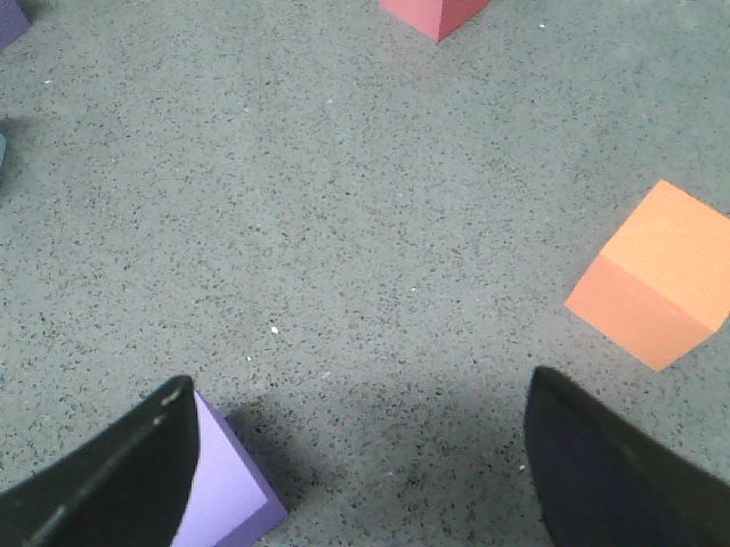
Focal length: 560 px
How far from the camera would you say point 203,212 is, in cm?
35.8 centimetres
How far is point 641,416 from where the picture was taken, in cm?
29.5 centimetres
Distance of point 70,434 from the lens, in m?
0.293 metres
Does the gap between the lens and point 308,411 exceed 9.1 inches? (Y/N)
Y
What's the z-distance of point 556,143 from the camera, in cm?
38.3 centimetres
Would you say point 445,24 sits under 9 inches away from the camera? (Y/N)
N
